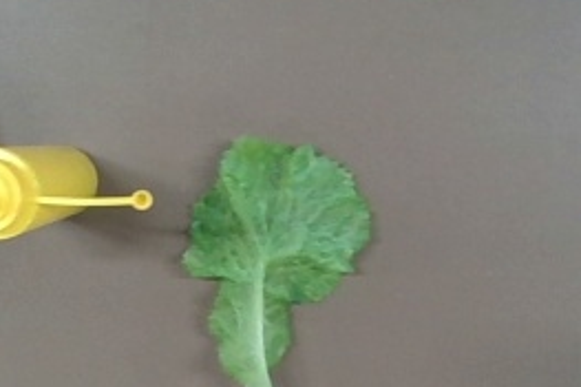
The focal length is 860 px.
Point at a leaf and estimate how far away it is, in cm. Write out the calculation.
Location: (281, 226)
Edges: (215, 334), (322, 156)
Size in pixels = sqrt((322 - 215)^2 + (334 - 156)^2) = 208 px
Actual size ≈ 13.9 cm
Depth = focal length * actual size / size in pixels = 860 * 13.9 / 208 = 57.5 cm
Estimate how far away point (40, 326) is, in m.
0.60
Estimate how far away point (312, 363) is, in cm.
59.5
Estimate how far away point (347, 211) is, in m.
0.57
